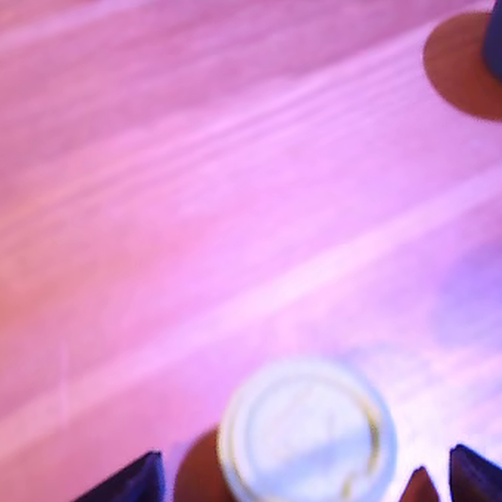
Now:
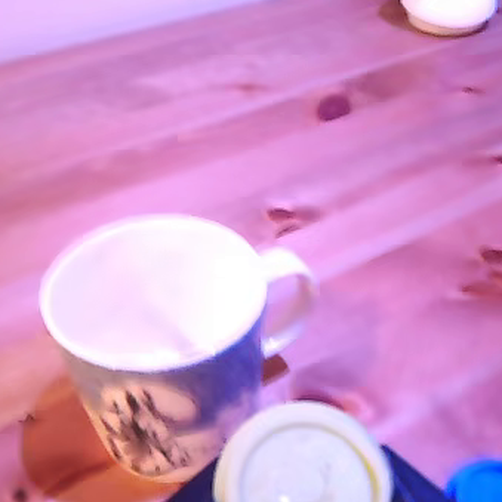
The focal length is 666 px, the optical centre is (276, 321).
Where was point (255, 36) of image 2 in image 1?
out of view
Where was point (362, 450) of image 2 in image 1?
moved
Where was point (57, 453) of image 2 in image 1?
out of view
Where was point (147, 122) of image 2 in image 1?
out of view
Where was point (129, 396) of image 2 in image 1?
out of view
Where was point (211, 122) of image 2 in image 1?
out of view
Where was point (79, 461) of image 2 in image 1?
out of view
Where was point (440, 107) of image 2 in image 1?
out of view
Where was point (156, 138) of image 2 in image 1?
out of view
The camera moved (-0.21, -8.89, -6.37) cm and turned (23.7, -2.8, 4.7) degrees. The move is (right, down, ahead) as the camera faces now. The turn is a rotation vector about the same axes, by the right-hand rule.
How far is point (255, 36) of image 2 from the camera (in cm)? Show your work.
Same point in image 1: out of view, so can't triangulate
Estimated depth ≈ 60.2 cm
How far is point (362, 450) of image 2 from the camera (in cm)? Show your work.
Same point in image 1: it moved, so can't triangulate
Estimated depth ≈ 11.5 cm
